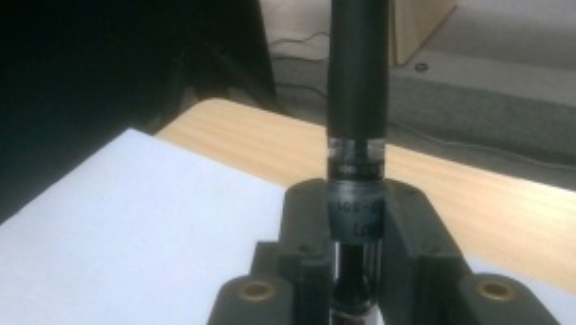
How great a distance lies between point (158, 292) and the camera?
29.7cm

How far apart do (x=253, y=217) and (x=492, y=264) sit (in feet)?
0.53

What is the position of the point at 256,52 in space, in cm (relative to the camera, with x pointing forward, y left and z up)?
(150.5, 9.9, 35.2)

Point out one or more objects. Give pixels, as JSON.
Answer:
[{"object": "black pen", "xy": [360, 58]}]

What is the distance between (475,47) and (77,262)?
174.6 cm

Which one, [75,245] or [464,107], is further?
[464,107]

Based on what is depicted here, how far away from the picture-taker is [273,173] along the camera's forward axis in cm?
39.7

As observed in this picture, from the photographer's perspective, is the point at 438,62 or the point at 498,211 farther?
the point at 438,62

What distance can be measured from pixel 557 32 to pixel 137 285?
1912 millimetres

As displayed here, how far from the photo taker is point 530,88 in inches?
59.40

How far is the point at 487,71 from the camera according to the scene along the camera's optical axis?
1.62m

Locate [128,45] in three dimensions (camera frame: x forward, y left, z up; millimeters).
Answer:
(1116, 372, 273)

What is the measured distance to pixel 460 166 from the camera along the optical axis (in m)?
0.36

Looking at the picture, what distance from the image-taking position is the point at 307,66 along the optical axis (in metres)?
1.87

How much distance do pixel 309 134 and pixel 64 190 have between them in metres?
0.22

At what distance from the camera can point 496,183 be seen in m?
0.34

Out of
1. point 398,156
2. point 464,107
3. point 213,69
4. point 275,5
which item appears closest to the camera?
point 398,156

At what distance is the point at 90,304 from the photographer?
300mm
